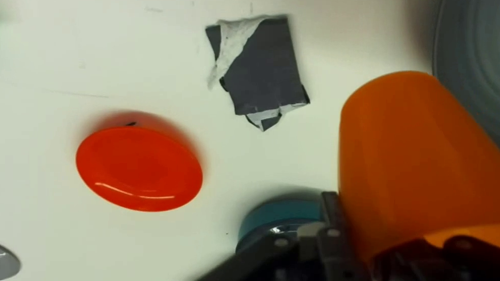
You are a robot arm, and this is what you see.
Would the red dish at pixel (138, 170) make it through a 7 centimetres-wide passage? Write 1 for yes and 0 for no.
0
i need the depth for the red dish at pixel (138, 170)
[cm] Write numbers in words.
Thirty centimetres
